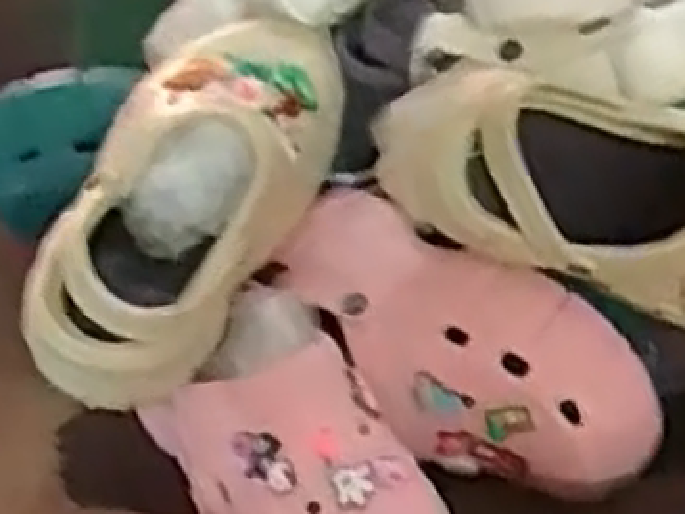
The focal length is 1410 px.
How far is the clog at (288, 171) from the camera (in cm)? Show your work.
Edge pixels: (306, 27), (62, 394)
True span ≈ 25.0 cm
Apparent span = √((306 − 62)² + (394 − 27)²) = 441 px
Distance from the camera = focal length × true span ÷ apparent span = 1410 × 25.0 ÷ 441 = 79.9 cm
